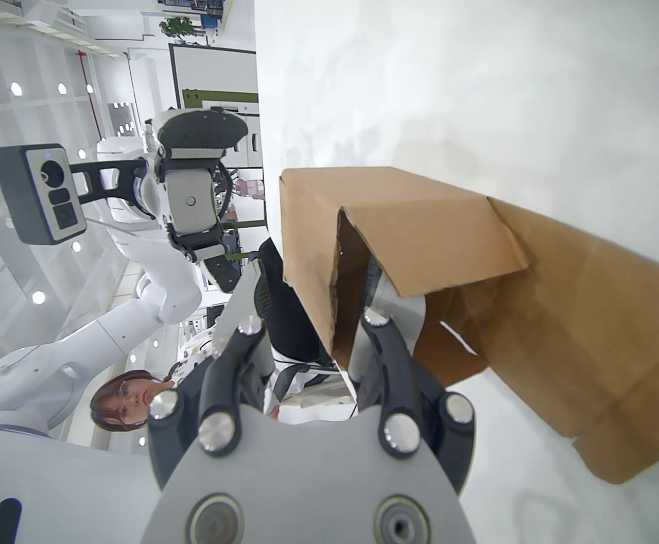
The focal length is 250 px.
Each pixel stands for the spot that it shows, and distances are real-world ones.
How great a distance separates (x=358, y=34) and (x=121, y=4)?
5.635m

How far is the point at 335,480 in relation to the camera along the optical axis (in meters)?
0.049

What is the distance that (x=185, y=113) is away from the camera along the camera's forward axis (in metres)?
0.138

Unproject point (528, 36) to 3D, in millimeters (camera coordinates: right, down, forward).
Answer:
(80, -86, 85)

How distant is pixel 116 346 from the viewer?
1.418 ft

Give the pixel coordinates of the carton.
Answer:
(400, 221)

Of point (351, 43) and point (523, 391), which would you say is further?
point (351, 43)

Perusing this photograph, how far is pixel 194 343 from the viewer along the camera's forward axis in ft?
2.992

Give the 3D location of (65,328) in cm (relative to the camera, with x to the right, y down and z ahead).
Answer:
(-443.0, 122.6, 384.3)

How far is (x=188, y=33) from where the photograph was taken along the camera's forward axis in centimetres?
402.0

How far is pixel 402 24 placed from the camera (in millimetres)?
141

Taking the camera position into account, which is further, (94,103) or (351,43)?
(94,103)

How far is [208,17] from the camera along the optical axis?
12.257 ft

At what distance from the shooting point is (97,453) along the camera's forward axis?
0.301 metres

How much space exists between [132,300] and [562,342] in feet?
2.013

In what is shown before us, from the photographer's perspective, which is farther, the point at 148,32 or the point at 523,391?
the point at 148,32

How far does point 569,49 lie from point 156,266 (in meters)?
0.521

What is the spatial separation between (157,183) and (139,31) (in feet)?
22.247
